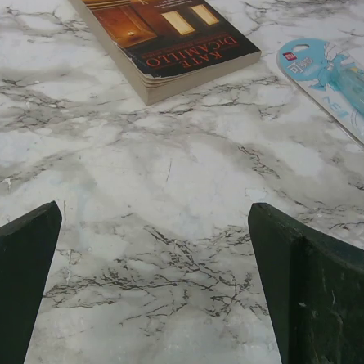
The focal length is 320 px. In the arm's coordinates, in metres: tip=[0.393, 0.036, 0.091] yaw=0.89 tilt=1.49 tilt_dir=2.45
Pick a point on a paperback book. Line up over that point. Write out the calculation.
Paperback book: at (160, 28)
Where the gripper would land: (153, 263)
Offset right in the picture ≈ 0.005 m
Offset up in the picture ≈ 0.226 m
Picture right, in the arm's axes = (cos(yaw), sin(yaw)) = (cos(0.89), sin(0.89)) = (0.629, 0.777)
Picture up, in the arm's axes = (-sin(yaw), cos(yaw)) = (-0.777, 0.629)
Move = offset right × picture right + offset up × picture up = 0.005 × (0.629, 0.777) + 0.226 × (-0.777, 0.629) = (-0.172, 0.146) m
Goal = tip + move = (0.393, 0.036) + (-0.172, 0.146) = (0.221, 0.182) m
Length of the move = √((-0.172)² + 0.146²) = 0.226 m
Already lined up (within 0.02 m)? 0.226 ≥ 0.02, so no
